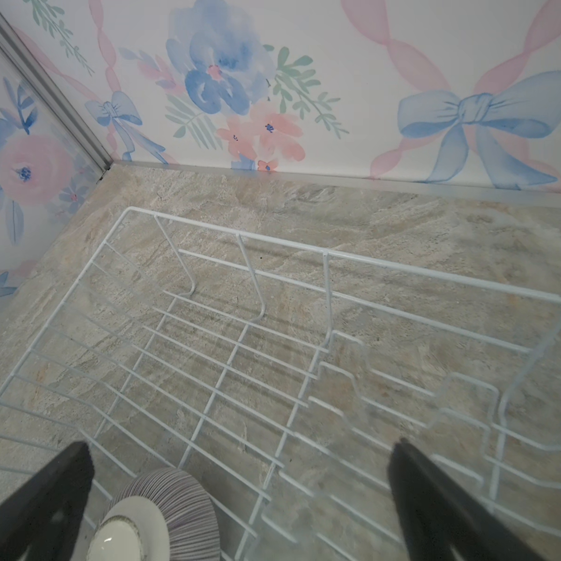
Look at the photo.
Query: is the purple-striped bowl at pixel (164, 515) more right than the gripper fingers
Result: No.
Query: how far forward must the claw go to be level with the purple-striped bowl at pixel (164, 515)
Measure in inches. Reply in plain English.
Result: Estimated 3.0 inches.
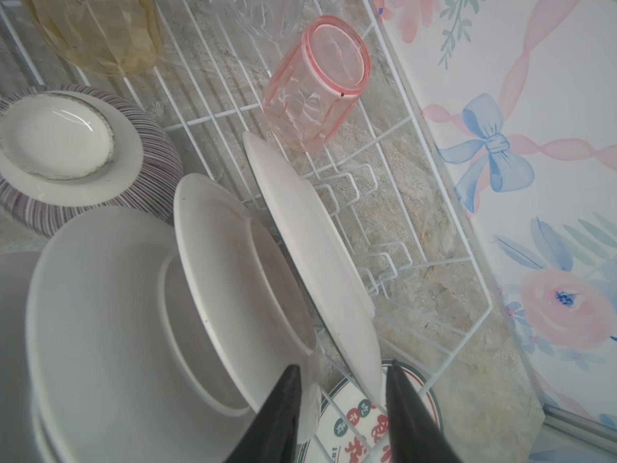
Query: is the bowl at pixel (73, 160) more right than the gripper fingers
Result: No.
Query: how far forward must the claw go to be level with the bowl at pixel (73, 160)
Measure in inches. Reply in plain English.
Result: Estimated 3.7 inches.
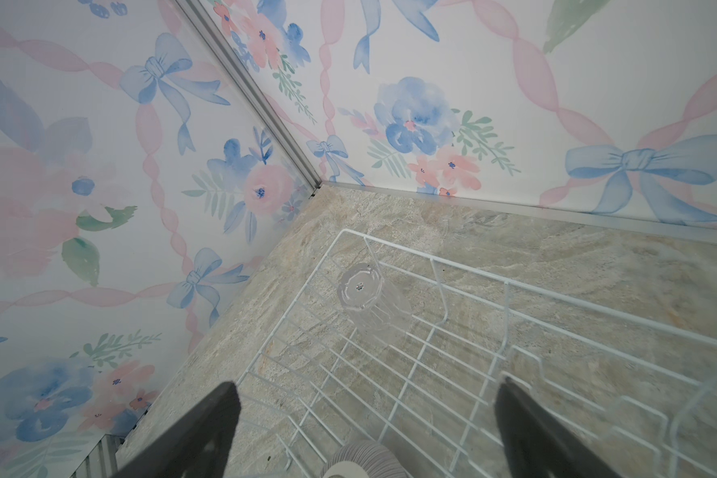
Query: how far forward must the claw go to be level with the striped bowl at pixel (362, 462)
Measure in inches. Reply in plain English.
Result: Estimated 3.7 inches.
